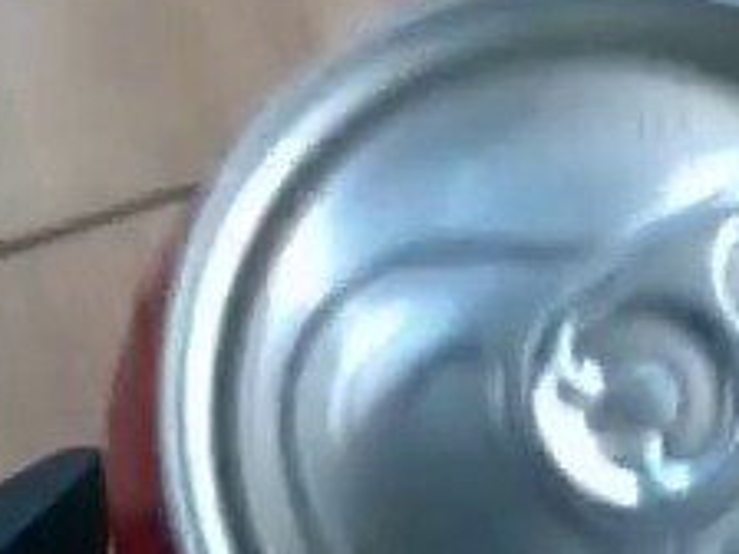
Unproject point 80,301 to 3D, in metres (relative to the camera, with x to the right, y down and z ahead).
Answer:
(-0.048, 0.004, 0.180)

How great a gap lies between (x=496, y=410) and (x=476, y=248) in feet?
0.035

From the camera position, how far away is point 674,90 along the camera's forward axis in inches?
2.88

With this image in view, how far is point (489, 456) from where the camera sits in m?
0.067

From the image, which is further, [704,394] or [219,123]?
[219,123]

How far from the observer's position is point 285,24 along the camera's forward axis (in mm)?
249

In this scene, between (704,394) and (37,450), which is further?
(37,450)

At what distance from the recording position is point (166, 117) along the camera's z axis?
0.787 ft

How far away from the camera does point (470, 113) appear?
72mm

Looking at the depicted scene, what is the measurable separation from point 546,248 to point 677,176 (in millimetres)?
11

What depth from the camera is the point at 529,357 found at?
0.067m

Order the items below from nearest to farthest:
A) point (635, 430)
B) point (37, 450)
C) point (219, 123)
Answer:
point (635, 430) → point (37, 450) → point (219, 123)

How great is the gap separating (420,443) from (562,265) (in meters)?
0.015

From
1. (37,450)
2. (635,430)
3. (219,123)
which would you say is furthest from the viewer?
(219,123)

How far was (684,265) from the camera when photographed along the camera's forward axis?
2.68 inches

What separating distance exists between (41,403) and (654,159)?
0.129m

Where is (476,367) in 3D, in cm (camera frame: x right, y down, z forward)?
(0.7, 0.6, 6.8)

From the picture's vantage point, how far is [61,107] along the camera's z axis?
0.239 metres

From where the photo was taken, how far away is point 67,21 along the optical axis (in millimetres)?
245

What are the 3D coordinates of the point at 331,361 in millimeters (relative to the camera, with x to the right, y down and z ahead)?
(-2, 5, 68)

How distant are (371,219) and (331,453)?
0.015 m
